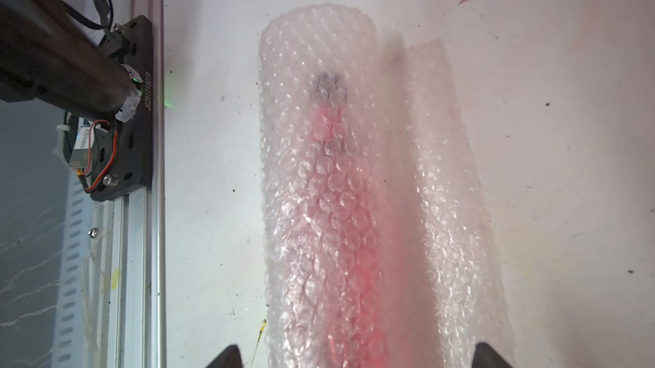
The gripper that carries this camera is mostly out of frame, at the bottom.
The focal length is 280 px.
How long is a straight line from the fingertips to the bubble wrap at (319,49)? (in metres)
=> roughly 0.156 m
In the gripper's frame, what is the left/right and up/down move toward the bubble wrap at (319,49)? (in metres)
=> 0.027 m left / 0.090 m up
